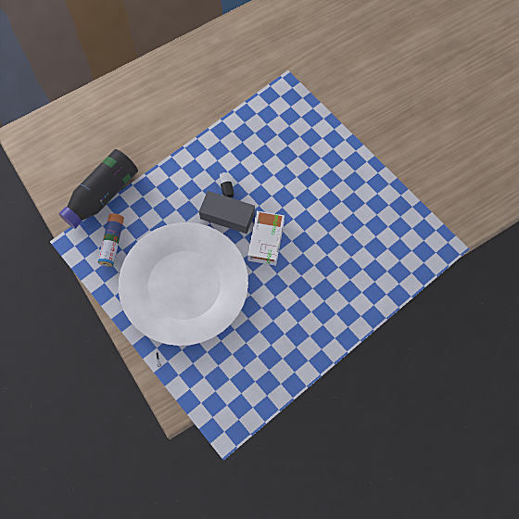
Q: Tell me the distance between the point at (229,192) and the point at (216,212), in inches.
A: 1.6
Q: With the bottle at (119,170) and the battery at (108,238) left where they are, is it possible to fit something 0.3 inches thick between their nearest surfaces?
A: yes
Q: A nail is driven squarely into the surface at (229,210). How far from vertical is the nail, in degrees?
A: 0
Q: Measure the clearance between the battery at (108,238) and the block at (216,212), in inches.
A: 4.1
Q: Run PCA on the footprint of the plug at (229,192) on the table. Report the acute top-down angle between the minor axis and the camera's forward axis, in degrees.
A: 77
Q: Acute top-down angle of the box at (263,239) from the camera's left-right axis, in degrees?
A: 80
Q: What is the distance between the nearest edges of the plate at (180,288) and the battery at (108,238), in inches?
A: 0.5
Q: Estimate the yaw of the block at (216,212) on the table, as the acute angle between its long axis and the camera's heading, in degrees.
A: 70
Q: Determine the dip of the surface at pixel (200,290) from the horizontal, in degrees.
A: 0
